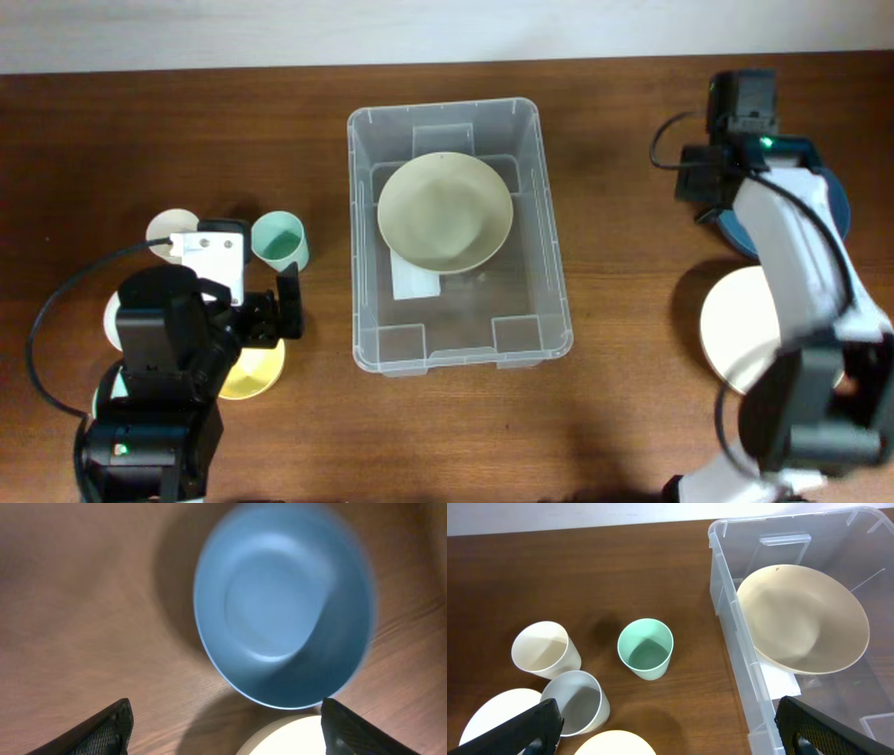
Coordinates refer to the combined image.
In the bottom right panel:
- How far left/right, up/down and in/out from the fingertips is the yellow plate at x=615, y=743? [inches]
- Travel 3.0 inches left, 7.9 inches down and 5.4 inches forward.
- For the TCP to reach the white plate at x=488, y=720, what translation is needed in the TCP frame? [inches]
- Shift 10.1 inches left, 7.1 inches down and 6.2 inches forward.
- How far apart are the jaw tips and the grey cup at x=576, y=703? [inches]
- 11.7 inches away.
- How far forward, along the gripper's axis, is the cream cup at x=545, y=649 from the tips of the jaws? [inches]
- Roughly 9.4 inches.
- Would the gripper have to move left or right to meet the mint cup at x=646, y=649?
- Left for the mint cup at x=646, y=649.
